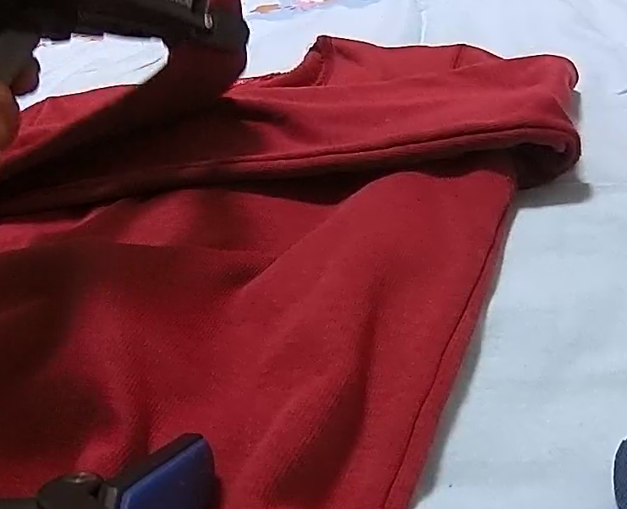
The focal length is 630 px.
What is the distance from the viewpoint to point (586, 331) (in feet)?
0.611

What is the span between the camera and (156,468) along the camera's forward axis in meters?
0.108

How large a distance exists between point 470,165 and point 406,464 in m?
0.154

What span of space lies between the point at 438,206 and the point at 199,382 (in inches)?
4.57

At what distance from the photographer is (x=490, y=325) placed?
0.657 feet

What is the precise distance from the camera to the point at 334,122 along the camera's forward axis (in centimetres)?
33.4

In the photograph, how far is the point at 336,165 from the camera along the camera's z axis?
0.929ft

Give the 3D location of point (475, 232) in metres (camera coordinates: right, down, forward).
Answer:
(0.059, -0.008, 0.227)

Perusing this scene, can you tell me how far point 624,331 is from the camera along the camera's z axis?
182 millimetres

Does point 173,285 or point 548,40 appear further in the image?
point 548,40

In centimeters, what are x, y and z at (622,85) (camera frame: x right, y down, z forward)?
(20.1, -11.6, 37.3)

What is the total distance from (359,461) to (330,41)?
36.9cm

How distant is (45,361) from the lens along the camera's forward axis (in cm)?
19.6

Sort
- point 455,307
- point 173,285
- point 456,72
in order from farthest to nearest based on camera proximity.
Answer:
point 456,72 → point 173,285 → point 455,307

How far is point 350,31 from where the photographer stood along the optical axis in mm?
579

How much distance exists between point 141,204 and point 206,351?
0.137m

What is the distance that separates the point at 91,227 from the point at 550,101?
0.225 meters

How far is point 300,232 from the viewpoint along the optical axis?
0.857 ft

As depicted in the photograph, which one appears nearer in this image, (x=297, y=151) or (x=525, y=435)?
(x=525, y=435)

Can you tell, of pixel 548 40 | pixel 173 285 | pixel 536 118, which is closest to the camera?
pixel 173 285

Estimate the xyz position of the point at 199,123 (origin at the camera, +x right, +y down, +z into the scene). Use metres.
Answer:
(-0.065, -0.073, 0.344)

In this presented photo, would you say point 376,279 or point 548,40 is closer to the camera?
point 376,279

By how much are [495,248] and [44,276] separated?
173 millimetres
